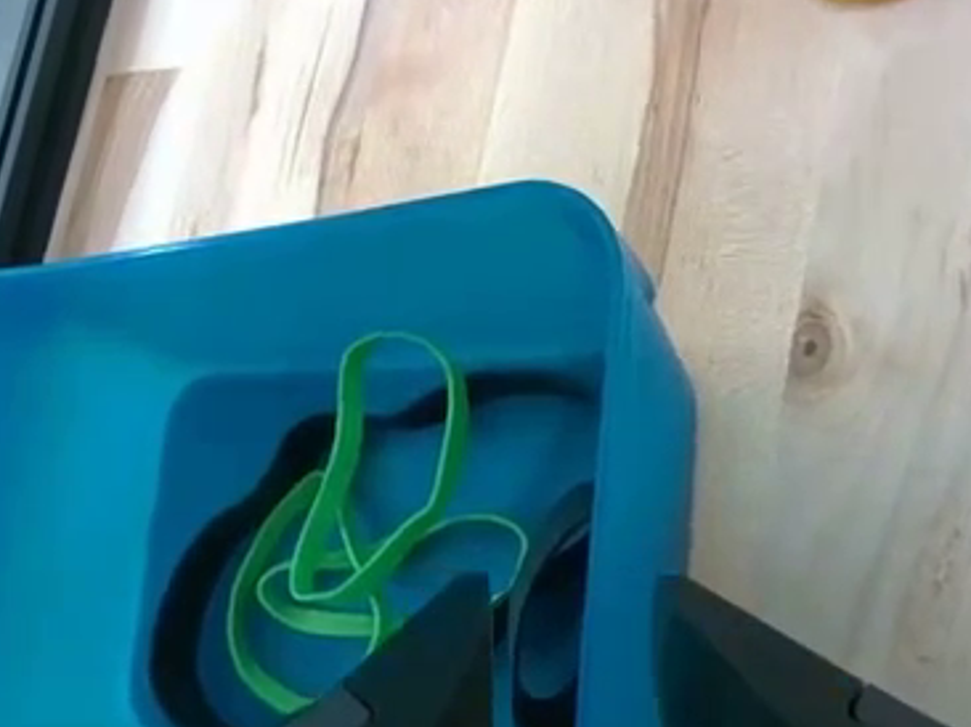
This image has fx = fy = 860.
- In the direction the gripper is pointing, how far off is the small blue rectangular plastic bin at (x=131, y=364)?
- 14.7 cm
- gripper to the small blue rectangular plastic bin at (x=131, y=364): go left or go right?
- left
